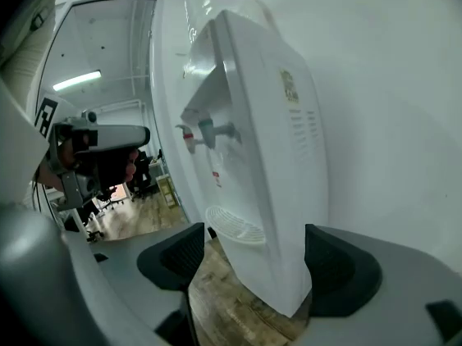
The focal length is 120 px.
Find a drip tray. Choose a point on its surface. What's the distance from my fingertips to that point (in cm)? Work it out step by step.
Where the fingertips would meet: at (242, 223), depth ≈ 10.7 cm
Drip tray: at (235, 225), depth ≈ 26.5 cm
Forward = object depth - fingertip depth = 26.5 - 10.7 = 15.8 cm
Right of the fingertips ≈ -2.8 cm
Down from the fingertips ≈ 8.6 cm
Distance = sqrt(forward^2 + right^2 + down^2) = sqrt(15.8^2 + (-2.8)^2 + 8.6^2) = 18.2 cm
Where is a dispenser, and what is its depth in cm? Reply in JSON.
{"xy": [258, 170], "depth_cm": 15.9}
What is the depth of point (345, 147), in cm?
30.1
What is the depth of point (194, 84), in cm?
20.9
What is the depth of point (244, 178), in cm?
22.7
